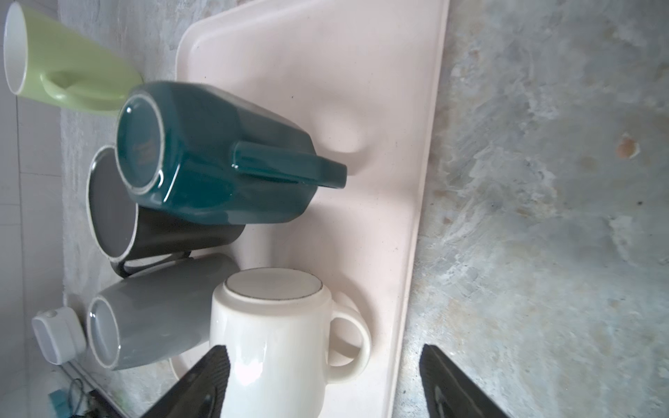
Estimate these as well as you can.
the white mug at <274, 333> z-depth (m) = 0.136
